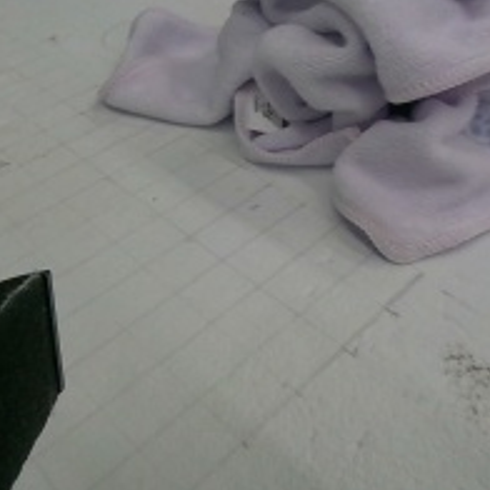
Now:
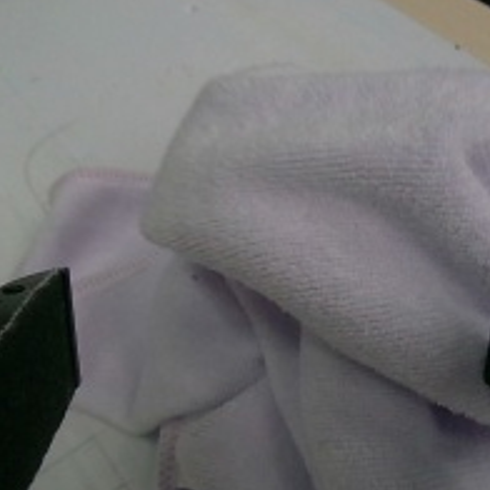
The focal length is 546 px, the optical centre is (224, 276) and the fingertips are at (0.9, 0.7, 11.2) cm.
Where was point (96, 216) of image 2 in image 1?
[164, 38]
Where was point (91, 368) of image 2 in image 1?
[176, 101]
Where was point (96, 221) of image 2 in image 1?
[164, 41]
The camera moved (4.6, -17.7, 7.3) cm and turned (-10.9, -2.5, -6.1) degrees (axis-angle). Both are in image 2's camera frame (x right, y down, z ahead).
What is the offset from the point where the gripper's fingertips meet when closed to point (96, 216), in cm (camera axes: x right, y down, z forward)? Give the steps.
Match in image 1: (164, 38)
Lens distortion: small
With the camera's turn undone = (164, 38) rotated by (10.9, 2.5, 6.1) degrees = (217, -102)
Shift in y = -102 - 216 = -318 px
Pixels from centre = -102 - 276 = -378 px
Depth = (focal length * move down - pixels from centre * move ahead) / shift = (546 * (-17.7) - (-378) * 7.3) / (-318) = (-9664.2 - (-2759.4)) / (-318) = -6904.8 / (-318) = 21.7 cm
Right of the camera = (x - centre x) * depth / focal length = (96 - 224) * 21.7 / 546 = -5.1 cm
Down from the camera = (y - centre y) * depth / focal length = (216 - 276) * 21.7 / 546 = -2.4 cm
From the fingertips = (right, down, depth) - fingertips = (-5.1, -2.4, 21.7) - (0.9, 0.7, 11.2) = (-6.0, -3.1, 10.5) cm
Between the fingers? no
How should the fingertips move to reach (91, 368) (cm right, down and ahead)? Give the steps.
Match in image 1: (176, 101)
Lens distortion: small
With the camera's turn undone = (176, 101) rotated by (10.9, 2.5, 6.1) degrees = (223, -25)
Shift in y = -25 - 368 = -393 px
Pixels from centre = -25 - 276 = -301 px
Depth = (focal length * move down - pixels from centre * move ahead) / shift = (546 * (-17.7) - (-301) * 7.3) / (-393) = (-9664.2 - (-2197.3)) / (-393) = -7466.9 / (-393) = 19.0 cm
Right of the camera = (x - centre x) * depth / focal length = (91 - 224) * 19.0 / 546 = -4.6 cm
Down from the camera = (y - centre y) * depth / focal length = (368 - 276) * 19.0 / 546 = 3.2 cm
From the fingertips = (right, down, depth) - fingertips = (-4.6, 3.2, 19.0) - (0.9, 0.7, 11.2) = (-5.5, 2.5, 7.8) cm
Between the fingers? no
